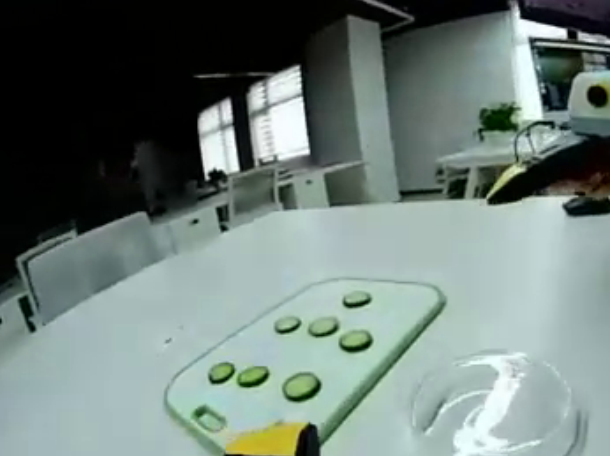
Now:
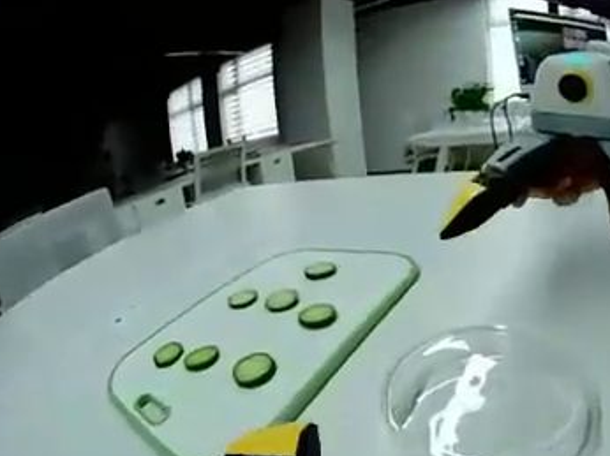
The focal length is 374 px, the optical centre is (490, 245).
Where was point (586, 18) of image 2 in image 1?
[603, 42]
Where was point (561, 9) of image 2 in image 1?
[579, 35]
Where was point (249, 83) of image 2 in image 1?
[279, 104]
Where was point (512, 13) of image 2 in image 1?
[531, 41]
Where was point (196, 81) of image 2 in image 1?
[226, 102]
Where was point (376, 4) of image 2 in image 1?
[402, 25]
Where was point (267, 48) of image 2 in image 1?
[296, 69]
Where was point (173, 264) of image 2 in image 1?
[217, 289]
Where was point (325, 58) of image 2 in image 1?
[354, 80]
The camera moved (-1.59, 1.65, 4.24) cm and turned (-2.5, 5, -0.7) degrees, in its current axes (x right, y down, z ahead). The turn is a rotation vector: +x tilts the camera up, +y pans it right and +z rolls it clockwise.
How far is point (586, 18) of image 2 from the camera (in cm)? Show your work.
In image 1: (603, 42)
Lens distortion: too large to triangulate
Depth ≈ 93.1 cm
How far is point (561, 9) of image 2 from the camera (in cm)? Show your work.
In image 1: (579, 35)
Lens distortion: too large to triangulate
Depth ≈ 90.7 cm
